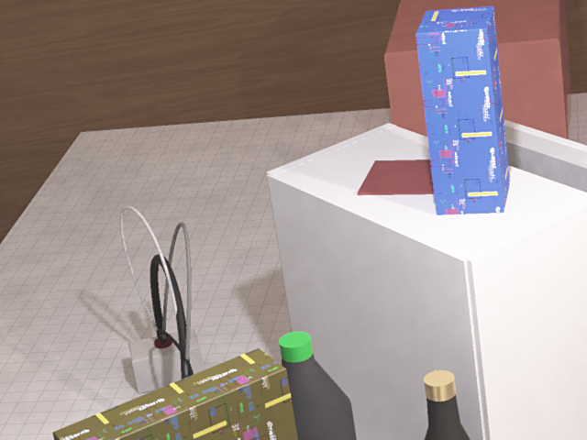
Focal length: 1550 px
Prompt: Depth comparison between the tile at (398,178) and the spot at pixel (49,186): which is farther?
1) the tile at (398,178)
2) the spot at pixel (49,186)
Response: 2) the spot at pixel (49,186)

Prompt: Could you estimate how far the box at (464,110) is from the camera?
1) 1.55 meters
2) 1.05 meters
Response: 1) 1.55 meters

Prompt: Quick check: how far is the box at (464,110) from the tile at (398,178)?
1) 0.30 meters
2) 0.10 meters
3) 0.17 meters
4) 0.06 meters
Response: 3) 0.17 meters

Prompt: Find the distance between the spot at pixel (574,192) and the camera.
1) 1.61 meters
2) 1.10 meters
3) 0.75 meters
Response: 1) 1.61 meters

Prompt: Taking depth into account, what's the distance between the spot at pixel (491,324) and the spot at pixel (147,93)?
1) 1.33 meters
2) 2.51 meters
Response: 2) 2.51 meters

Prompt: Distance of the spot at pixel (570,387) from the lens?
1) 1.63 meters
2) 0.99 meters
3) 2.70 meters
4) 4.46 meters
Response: 1) 1.63 meters

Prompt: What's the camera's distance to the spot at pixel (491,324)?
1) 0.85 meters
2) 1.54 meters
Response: 2) 1.54 meters

